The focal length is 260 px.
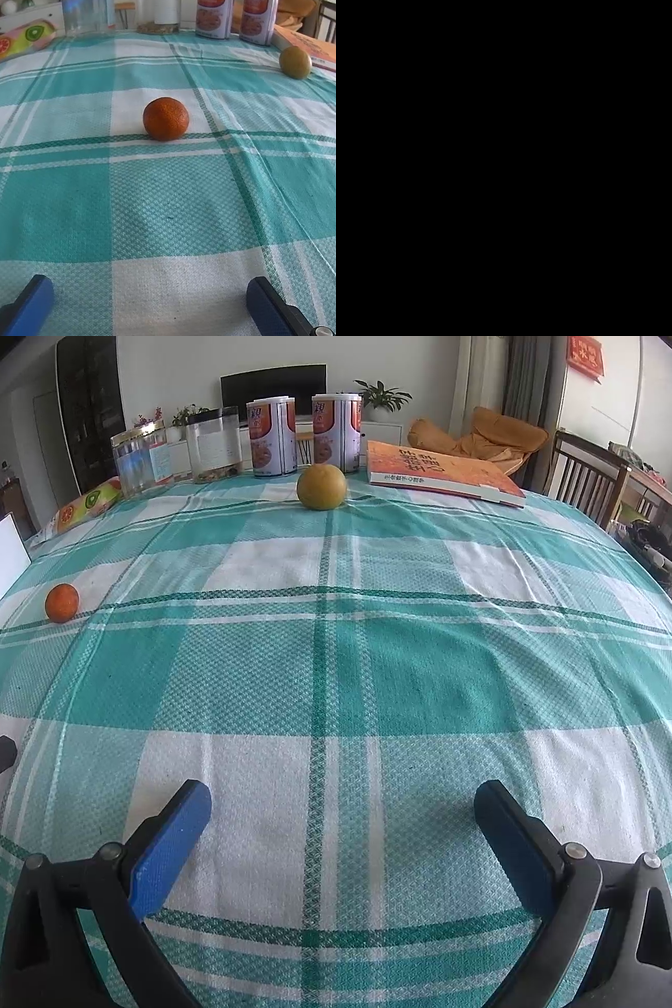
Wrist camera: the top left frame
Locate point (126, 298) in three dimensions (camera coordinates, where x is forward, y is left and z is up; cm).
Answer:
(10.3, 1.8, -5.8)

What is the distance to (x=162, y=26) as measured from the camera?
404mm

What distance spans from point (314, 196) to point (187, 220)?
9.5 cm

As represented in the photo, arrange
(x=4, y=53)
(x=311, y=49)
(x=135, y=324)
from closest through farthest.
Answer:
1. (x=135, y=324)
2. (x=4, y=53)
3. (x=311, y=49)

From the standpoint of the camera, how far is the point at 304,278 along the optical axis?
0.368ft

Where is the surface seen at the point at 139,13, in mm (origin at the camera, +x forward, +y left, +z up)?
(398, 44, 280)

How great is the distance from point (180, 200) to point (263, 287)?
7.0cm

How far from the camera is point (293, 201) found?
0.498 ft

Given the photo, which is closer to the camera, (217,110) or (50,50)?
(217,110)

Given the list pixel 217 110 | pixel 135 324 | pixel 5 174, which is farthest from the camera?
pixel 217 110

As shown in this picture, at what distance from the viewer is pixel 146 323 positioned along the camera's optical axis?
0.309 feet

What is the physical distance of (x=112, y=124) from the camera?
197 mm

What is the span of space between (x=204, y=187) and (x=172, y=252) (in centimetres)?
4.8

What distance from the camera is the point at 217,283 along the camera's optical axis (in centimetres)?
11.0

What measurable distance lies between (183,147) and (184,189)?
40 mm

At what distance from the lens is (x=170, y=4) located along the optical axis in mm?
381

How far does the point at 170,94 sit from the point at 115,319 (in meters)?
0.199

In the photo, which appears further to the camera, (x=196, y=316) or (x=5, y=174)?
(x=5, y=174)

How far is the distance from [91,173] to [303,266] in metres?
0.138

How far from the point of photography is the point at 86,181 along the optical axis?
15.3 centimetres

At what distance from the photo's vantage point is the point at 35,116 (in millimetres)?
209

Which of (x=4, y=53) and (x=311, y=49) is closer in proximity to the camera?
(x=4, y=53)

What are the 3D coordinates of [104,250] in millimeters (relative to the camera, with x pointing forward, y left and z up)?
(120, 32, -41)
